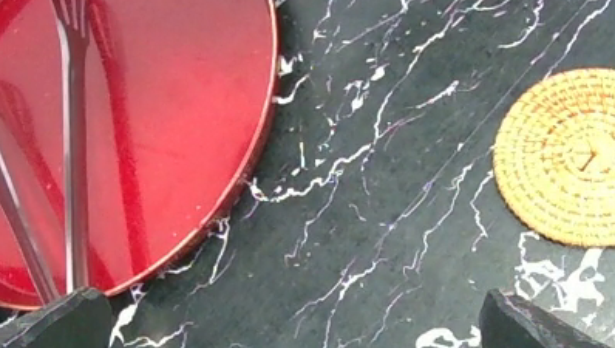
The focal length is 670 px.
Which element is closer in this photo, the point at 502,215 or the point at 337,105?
the point at 502,215

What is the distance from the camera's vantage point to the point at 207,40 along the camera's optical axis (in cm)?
45.7

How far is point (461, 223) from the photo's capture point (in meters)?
0.36

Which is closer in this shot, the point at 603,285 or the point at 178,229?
the point at 603,285

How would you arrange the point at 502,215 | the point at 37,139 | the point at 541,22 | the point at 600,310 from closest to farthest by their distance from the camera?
1. the point at 600,310
2. the point at 502,215
3. the point at 541,22
4. the point at 37,139

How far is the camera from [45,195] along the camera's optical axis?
1.536 ft

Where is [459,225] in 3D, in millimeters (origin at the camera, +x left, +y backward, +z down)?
(-83, -361, 28)

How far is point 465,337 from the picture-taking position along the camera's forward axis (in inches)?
13.44

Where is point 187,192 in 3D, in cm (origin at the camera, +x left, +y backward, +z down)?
(7.5, -42.6, 1.2)

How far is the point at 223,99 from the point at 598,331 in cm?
26.1

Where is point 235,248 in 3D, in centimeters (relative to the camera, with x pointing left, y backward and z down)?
(4.3, -40.5, 4.5)

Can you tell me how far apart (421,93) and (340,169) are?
64 millimetres

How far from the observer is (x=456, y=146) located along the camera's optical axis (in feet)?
1.23

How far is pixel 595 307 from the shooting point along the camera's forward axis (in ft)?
1.06

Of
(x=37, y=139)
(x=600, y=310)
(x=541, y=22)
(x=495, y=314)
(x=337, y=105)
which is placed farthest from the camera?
(x=37, y=139)

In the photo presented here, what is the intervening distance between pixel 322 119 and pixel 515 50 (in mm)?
119

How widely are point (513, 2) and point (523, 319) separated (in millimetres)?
311

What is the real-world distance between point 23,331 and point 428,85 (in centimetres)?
31.5

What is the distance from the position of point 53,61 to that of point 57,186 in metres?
0.10

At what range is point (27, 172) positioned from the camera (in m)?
0.48

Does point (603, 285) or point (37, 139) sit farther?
point (37, 139)

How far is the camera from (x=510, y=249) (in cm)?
34.7

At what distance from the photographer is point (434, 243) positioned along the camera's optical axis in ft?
1.19
